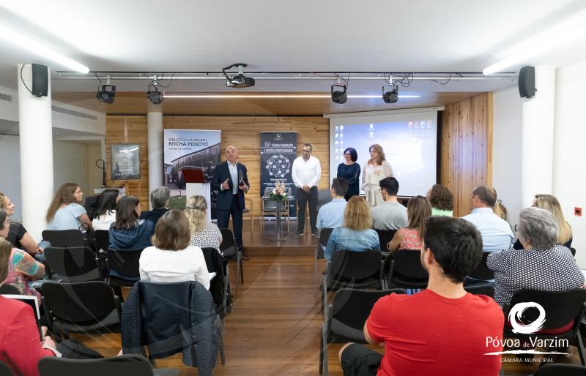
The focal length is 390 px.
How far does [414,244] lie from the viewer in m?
3.13

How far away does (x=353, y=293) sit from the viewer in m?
2.23

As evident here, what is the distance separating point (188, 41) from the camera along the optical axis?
13.7ft

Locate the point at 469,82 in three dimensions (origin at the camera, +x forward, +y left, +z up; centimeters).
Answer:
(613, -277, 166)

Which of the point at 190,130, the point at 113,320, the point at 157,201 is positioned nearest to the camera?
the point at 113,320

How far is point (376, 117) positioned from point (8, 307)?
28.6ft

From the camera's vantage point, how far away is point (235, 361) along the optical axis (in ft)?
9.48

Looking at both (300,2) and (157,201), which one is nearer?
(300,2)

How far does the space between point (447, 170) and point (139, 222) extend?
6.91 meters

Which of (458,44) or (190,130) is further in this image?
(190,130)

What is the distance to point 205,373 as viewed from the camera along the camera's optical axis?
2197 millimetres

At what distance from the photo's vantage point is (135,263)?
10.5 ft

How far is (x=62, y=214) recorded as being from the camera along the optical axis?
4.16 metres

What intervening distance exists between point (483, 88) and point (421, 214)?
451 cm

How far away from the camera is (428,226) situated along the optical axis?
1.44 metres

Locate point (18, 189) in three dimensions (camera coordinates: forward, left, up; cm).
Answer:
(824, 579, -2)

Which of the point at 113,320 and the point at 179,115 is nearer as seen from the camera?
the point at 113,320

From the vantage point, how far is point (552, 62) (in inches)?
195

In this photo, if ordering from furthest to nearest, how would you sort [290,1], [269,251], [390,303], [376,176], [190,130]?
1. [190,130]
2. [376,176]
3. [269,251]
4. [290,1]
5. [390,303]

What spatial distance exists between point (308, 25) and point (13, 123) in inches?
231

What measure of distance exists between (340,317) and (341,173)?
199 inches

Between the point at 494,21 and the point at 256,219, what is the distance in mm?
6974

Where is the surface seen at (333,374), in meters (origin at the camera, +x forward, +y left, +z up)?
(2.71, -0.28, -1.29)
